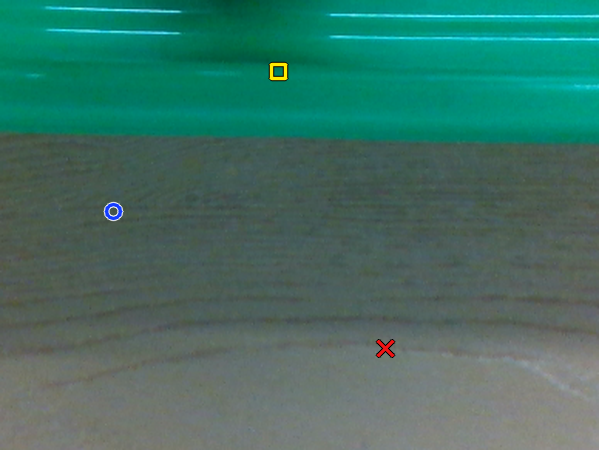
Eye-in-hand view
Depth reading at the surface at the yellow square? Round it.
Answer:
It's roughly 17 cm from the lens.
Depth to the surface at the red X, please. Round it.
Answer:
Approximately 31 cm.
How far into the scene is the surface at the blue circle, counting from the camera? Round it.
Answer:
About 30 cm.
